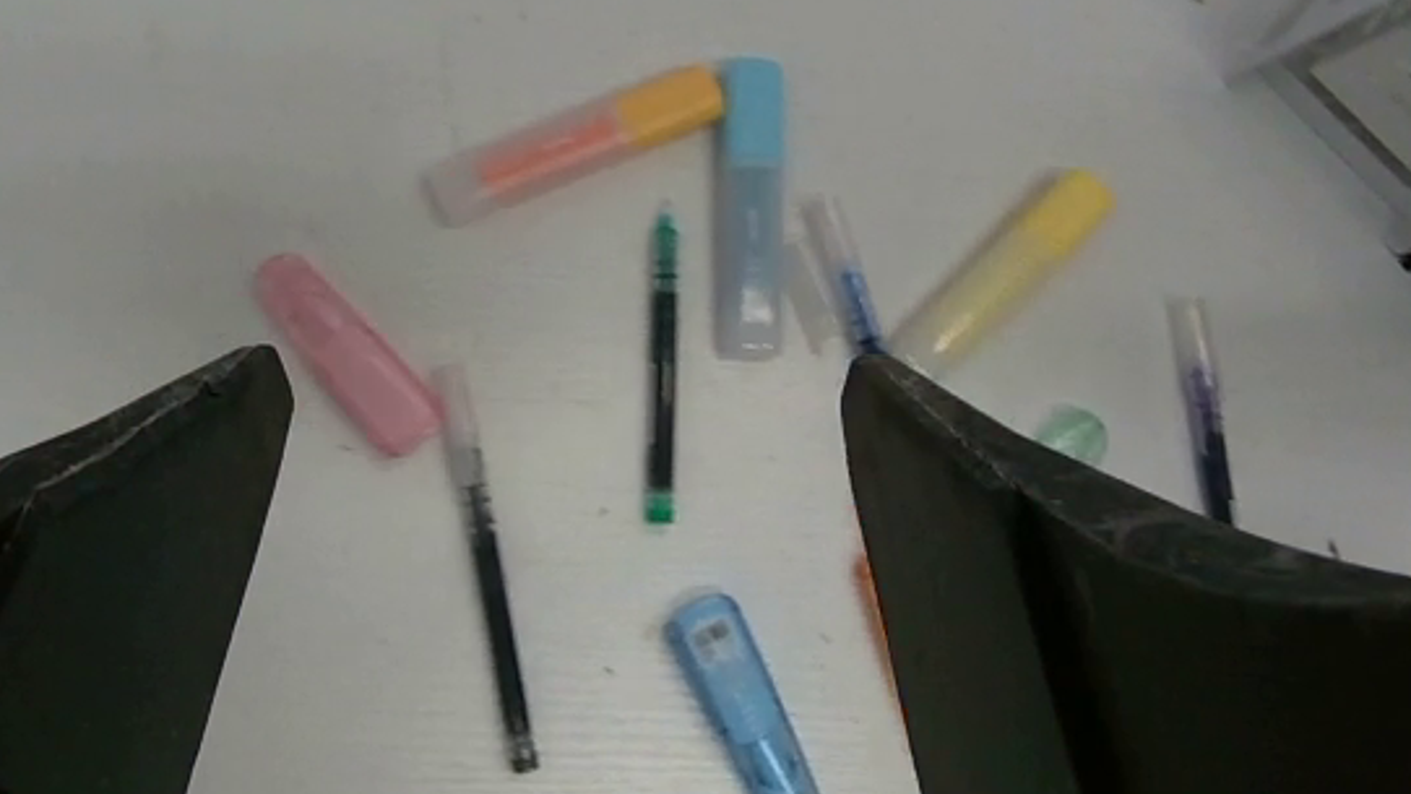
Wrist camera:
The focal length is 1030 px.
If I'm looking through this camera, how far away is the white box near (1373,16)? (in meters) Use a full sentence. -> From the viewpoint of this photo, the white box near (1373,16) is 0.398 meters away.
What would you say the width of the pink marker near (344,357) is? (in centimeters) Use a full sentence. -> The breadth of the pink marker near (344,357) is about 2.6 centimeters.
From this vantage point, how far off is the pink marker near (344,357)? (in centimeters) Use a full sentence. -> Seen from the camera, the pink marker near (344,357) lies at a depth of 35.9 centimeters.
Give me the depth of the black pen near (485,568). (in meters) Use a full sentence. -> The black pen near (485,568) appears at a camera distance of 0.356 meters.
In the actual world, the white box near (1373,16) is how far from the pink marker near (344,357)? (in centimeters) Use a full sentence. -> The pink marker near (344,357) lies at a distance from the white box near (1373,16) of about 41.7 centimeters.
